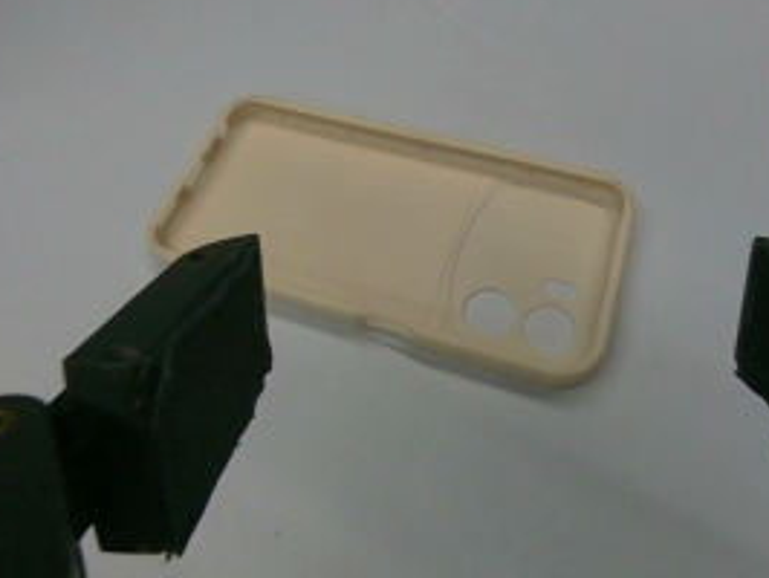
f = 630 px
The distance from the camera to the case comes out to 23.0 cm.
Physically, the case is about 17.0 cm in length.
